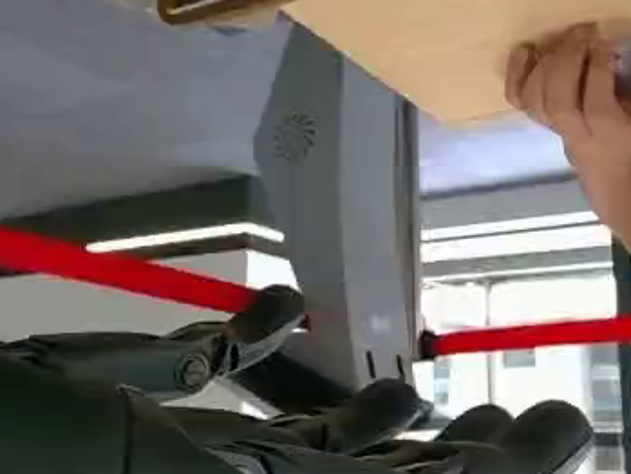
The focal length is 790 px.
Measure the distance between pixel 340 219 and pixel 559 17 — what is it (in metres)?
0.872

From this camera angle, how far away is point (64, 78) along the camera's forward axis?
8.498 feet

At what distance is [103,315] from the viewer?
3.854 m

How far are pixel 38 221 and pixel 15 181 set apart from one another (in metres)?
0.584

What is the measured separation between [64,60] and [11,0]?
354mm

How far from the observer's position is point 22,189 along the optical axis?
12.640 feet

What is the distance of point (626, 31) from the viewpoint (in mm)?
518

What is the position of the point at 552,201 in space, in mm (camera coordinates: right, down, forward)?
(1120, -166, 3610)

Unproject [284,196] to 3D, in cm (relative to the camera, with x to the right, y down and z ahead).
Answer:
(-5.3, -7.5, 145.0)

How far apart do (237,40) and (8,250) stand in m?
1.498

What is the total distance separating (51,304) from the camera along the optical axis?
4.065m

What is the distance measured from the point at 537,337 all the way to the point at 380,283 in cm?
37.4

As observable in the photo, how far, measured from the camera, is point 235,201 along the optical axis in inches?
143.68

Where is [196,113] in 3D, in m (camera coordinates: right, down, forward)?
(-0.424, -0.449, 2.872)

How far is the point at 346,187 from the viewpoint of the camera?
1.389m

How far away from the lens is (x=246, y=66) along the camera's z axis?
8.116 feet

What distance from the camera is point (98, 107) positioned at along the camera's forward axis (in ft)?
9.303
